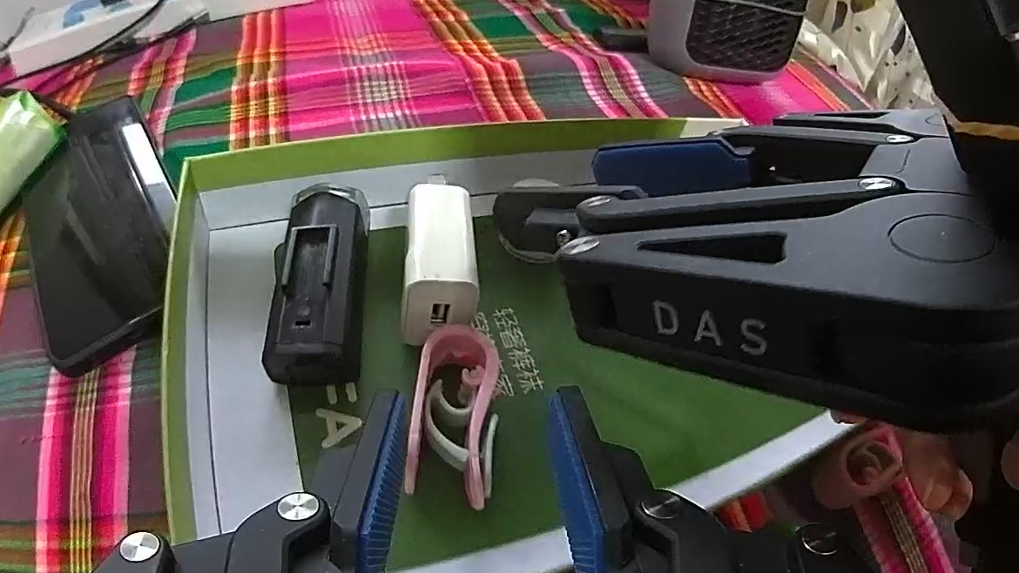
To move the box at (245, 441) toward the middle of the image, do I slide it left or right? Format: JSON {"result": "right"}
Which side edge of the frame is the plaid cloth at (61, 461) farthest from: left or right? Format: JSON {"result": "right"}
